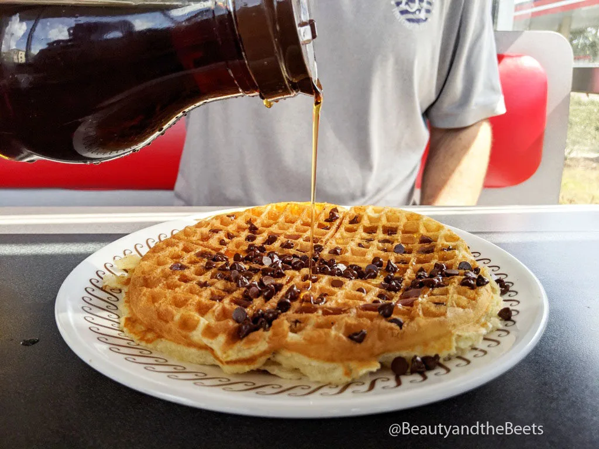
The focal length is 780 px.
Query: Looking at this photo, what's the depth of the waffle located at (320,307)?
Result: 38.9 centimetres
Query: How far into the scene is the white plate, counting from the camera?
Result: 33.6 centimetres
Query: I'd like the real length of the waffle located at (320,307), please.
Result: 19.4 centimetres
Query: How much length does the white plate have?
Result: 20.7 centimetres
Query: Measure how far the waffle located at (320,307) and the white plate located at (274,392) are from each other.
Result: 6.5 centimetres
